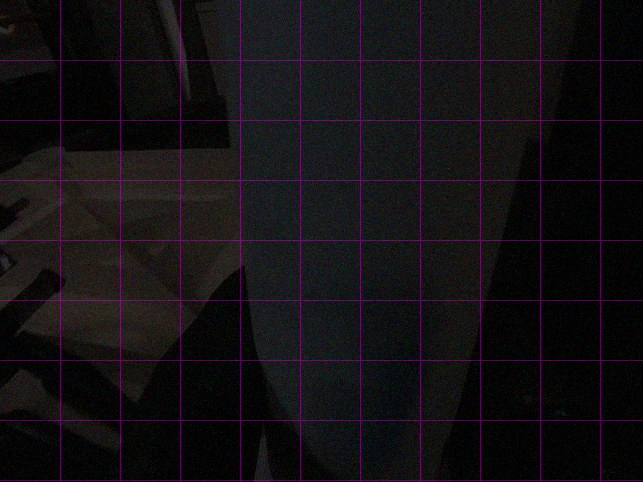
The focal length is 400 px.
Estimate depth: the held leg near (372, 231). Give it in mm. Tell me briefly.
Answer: I'd estimate 54 millimeters.
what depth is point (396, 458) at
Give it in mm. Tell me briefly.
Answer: Roughly 74 millimeters from the viewpoint.
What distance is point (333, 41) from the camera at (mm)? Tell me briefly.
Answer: The camera is 45 millimeters from point (333, 41).
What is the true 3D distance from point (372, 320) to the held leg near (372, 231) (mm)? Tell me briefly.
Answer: Somewhere around 15 millimeters.
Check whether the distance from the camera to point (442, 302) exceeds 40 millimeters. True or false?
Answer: true
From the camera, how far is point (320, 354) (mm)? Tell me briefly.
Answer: That's 65 millimeters.
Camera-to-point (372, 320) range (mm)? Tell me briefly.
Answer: The depth is 60 millimeters.
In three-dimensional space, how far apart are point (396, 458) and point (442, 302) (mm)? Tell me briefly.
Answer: About 34 millimeters apart.
